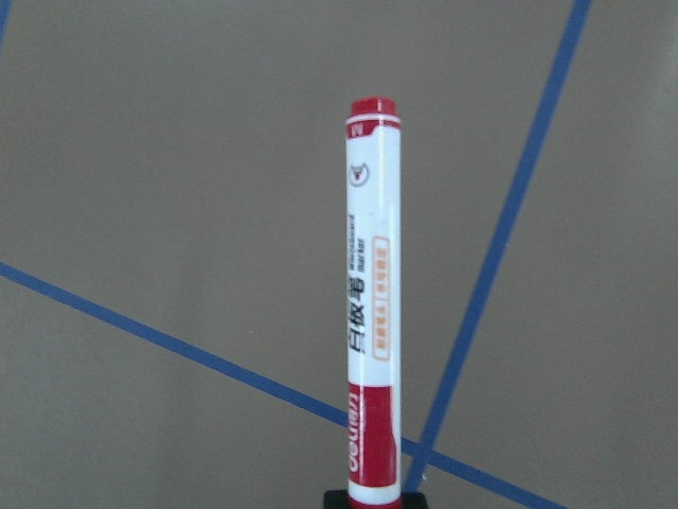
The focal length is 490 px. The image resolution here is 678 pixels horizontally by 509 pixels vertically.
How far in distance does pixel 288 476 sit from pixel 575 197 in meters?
0.273

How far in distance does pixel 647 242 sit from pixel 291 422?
26.3cm

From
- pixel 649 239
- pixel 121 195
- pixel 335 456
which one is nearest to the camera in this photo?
pixel 649 239

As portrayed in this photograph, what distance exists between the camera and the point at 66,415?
0.389 meters

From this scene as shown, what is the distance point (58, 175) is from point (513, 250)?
1.128 ft

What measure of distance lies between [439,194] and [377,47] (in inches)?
4.25

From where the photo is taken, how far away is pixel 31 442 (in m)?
0.396

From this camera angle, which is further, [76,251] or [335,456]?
[76,251]

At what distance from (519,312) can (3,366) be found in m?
0.403

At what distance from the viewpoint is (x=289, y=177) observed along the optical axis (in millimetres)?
347

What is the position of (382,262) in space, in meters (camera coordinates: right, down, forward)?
(0.011, 0.001, 0.123)

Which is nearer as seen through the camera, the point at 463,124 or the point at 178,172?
the point at 463,124

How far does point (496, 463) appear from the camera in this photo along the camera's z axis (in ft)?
1.065

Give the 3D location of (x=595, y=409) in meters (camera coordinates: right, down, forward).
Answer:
(0.163, 0.097, 0.312)

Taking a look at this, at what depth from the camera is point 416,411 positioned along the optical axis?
13.14 inches

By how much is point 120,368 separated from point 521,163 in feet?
1.072

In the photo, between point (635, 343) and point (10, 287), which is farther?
point (10, 287)

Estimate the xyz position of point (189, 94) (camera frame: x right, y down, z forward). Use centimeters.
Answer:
(-11.0, -11.8, 36.0)

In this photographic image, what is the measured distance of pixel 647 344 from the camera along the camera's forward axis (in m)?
0.305

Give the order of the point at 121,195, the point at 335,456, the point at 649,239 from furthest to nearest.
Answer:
the point at 121,195
the point at 335,456
the point at 649,239

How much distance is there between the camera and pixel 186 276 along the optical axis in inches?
14.37

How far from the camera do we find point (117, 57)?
0.371 m

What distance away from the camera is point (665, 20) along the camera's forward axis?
0.975 feet
